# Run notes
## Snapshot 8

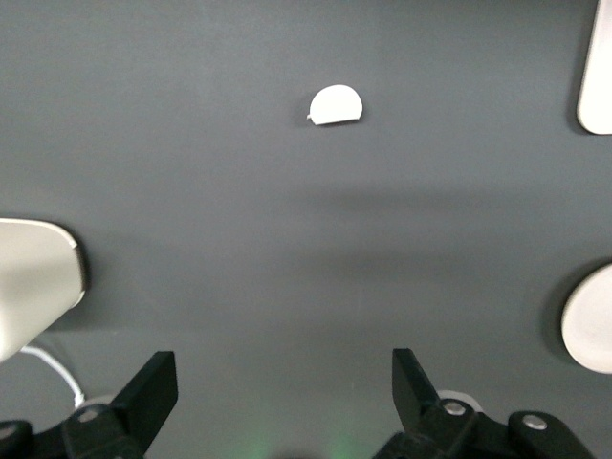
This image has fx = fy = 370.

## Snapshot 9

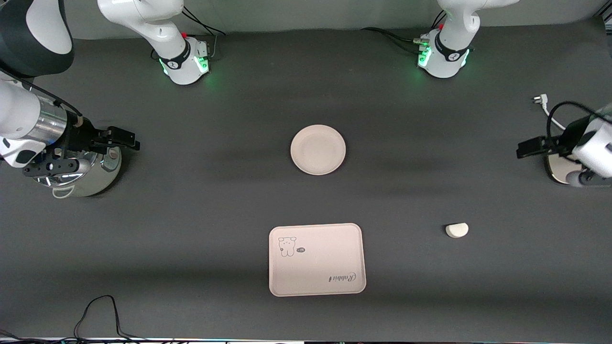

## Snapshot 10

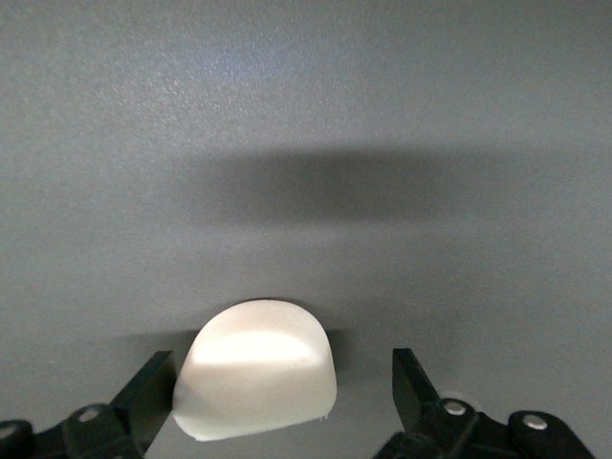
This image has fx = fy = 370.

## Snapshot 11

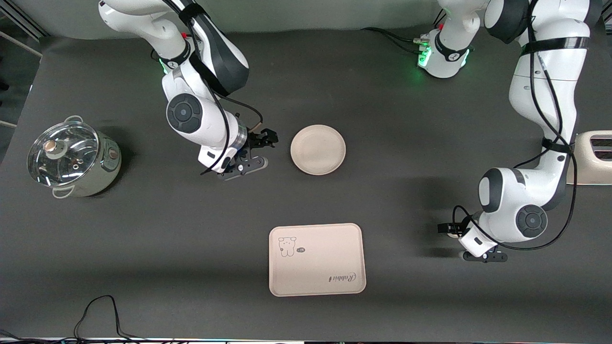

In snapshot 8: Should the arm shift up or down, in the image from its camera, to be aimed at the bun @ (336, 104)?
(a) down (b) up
b
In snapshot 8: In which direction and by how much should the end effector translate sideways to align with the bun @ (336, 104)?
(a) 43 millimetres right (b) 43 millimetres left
a
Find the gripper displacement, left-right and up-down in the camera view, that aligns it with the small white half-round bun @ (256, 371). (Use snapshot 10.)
9 millimetres left, then 14 millimetres up
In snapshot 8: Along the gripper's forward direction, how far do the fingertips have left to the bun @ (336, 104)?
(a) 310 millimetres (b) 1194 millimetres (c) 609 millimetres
a
